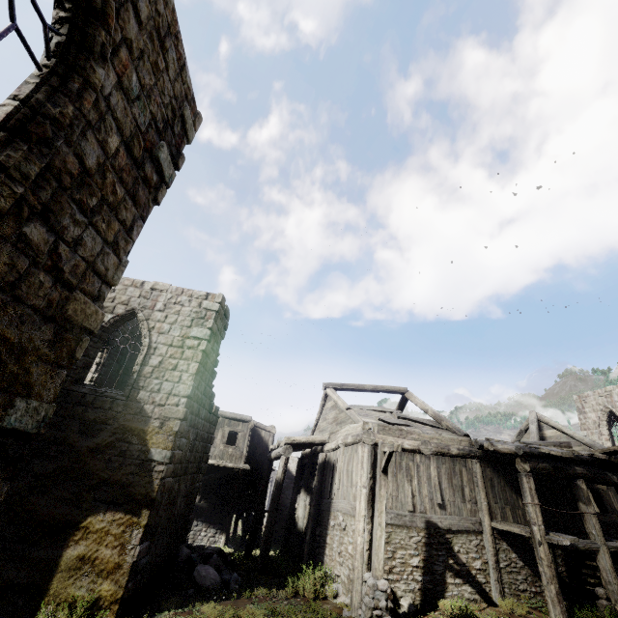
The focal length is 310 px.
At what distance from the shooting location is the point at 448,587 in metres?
10.3

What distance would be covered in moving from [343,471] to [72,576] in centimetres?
907

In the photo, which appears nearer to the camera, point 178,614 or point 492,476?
point 178,614

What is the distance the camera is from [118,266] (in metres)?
4.60

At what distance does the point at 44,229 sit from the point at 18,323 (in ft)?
3.31

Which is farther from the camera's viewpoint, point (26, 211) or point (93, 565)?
point (93, 565)

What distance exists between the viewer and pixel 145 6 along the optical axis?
4098mm

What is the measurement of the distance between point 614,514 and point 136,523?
748 inches

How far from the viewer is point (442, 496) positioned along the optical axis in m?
11.8

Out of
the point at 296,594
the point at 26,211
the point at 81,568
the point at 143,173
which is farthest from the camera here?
the point at 296,594

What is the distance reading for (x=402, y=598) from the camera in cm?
982

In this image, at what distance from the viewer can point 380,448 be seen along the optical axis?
10.2 m

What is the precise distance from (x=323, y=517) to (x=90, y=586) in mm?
8663

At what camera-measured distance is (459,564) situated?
10.7 metres

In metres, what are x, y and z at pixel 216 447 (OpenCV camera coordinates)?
(-6.01, 9.02, 20.12)

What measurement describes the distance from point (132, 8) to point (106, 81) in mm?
1097

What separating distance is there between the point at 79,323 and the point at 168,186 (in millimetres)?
2871

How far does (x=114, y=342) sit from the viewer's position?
15.2 metres

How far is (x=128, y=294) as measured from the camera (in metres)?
12.1

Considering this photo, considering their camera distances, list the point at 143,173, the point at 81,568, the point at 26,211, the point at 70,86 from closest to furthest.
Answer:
the point at 26,211, the point at 70,86, the point at 143,173, the point at 81,568

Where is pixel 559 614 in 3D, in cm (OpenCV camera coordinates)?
(711, 867, 877)

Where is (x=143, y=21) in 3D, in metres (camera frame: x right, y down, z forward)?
(-2.21, -3.83, 4.12)

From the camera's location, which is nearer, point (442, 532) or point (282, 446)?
point (442, 532)
